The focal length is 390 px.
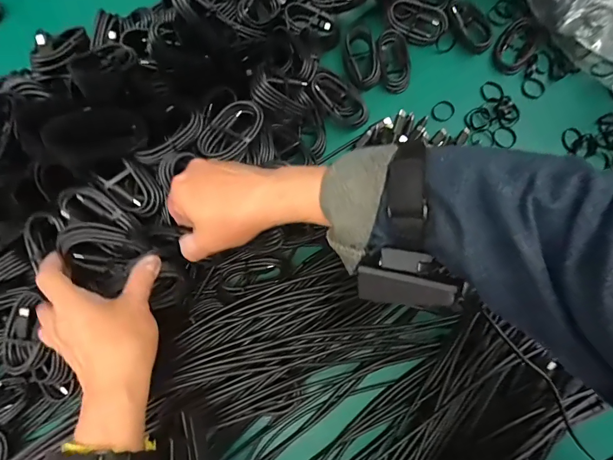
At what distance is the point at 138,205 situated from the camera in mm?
352

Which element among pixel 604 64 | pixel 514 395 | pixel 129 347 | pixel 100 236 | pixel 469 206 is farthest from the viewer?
pixel 604 64

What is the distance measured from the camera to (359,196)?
25.9 centimetres

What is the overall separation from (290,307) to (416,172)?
0.565 feet

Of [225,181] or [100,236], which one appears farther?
[100,236]

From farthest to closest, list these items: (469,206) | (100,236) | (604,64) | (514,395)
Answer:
1. (604,64)
2. (514,395)
3. (100,236)
4. (469,206)

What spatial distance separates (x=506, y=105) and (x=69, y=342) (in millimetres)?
500

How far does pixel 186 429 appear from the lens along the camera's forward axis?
28.8cm

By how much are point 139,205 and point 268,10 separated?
0.296 meters

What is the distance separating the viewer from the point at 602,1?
17.72 inches

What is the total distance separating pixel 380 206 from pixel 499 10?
16.60 inches

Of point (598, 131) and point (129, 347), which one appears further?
point (598, 131)

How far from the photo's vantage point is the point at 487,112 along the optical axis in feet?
1.540

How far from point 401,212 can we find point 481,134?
279 mm

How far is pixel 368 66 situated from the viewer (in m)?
0.488

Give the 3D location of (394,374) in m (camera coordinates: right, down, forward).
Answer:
(0.089, 0.147, 0.400)

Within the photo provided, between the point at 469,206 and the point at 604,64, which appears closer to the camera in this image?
the point at 469,206

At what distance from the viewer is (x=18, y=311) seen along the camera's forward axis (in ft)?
1.151

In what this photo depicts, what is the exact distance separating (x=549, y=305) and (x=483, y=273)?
37mm

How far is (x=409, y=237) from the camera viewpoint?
10.21 inches

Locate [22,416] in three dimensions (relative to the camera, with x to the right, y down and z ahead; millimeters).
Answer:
(-282, 186, 390)

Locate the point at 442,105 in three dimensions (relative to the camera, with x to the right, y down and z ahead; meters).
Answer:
(0.166, -0.152, 0.477)

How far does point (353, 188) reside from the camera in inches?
10.31
